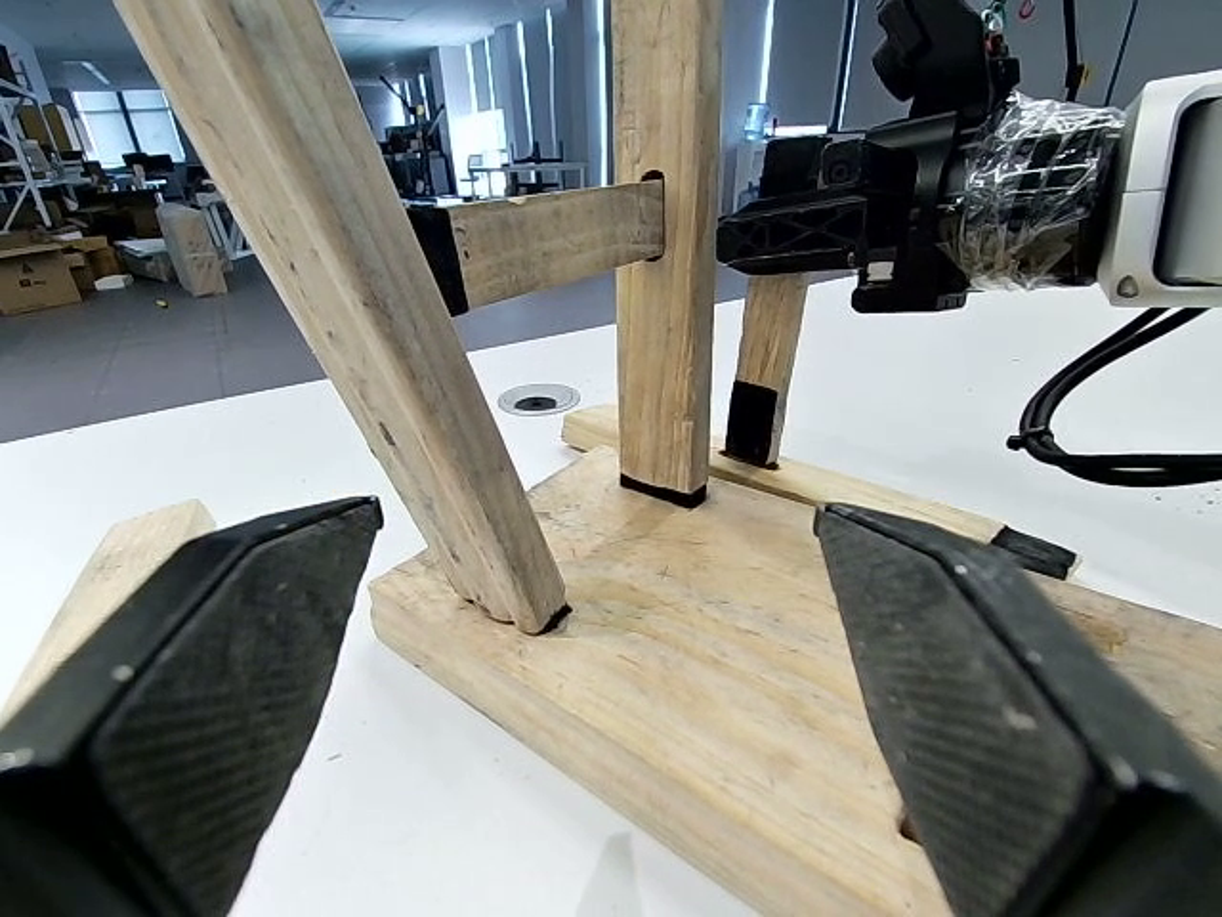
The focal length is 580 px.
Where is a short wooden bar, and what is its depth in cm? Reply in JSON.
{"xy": [766, 352], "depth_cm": 26.4}
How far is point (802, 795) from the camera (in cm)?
13.4
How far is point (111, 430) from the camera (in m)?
0.38
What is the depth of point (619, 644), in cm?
17.4
